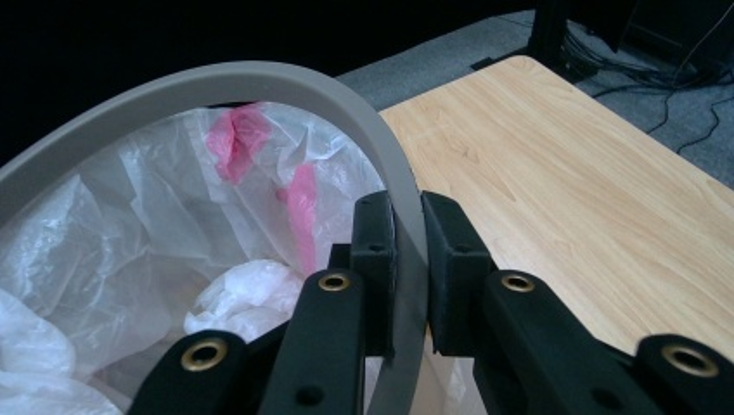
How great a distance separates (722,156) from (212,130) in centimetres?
150.8

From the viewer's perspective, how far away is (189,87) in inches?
7.03

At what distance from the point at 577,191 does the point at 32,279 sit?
472 mm

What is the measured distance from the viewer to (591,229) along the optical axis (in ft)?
1.302

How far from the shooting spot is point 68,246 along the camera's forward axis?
6.98 inches

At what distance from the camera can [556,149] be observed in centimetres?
46.9

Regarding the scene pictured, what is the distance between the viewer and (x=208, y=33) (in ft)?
3.512

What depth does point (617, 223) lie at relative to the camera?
15.59 inches

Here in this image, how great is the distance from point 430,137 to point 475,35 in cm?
118.3

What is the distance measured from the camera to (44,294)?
0.552 feet

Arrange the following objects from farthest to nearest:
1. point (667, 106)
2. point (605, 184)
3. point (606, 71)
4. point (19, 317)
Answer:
point (606, 71) → point (667, 106) → point (605, 184) → point (19, 317)

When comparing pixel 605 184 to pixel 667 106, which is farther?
pixel 667 106

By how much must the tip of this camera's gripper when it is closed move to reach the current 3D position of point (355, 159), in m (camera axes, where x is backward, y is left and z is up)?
(-0.030, 0.013, 0.024)

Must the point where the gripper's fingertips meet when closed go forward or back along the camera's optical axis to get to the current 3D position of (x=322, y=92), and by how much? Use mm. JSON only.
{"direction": "forward", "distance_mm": 36}

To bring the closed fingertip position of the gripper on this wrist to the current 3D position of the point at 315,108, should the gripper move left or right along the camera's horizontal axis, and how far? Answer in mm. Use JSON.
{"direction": "left", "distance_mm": 30}

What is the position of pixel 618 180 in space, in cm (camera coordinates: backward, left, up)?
(-42.8, -28.9, 3.0)

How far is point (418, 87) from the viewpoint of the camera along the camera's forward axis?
134.0 cm

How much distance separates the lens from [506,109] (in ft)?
1.733

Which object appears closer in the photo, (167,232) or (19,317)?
(19,317)

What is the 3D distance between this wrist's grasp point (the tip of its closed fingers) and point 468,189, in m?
0.360

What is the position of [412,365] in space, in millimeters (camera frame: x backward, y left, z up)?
(-84, -10, -35)

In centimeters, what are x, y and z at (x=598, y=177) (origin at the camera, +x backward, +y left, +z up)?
(-43.5, -26.9, 3.5)

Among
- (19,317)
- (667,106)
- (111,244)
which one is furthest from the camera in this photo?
(667,106)

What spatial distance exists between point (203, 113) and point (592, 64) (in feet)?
5.363

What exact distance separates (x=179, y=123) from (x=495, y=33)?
1562 millimetres

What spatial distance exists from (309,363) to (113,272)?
0.191 m

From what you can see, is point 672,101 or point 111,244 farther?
point 672,101
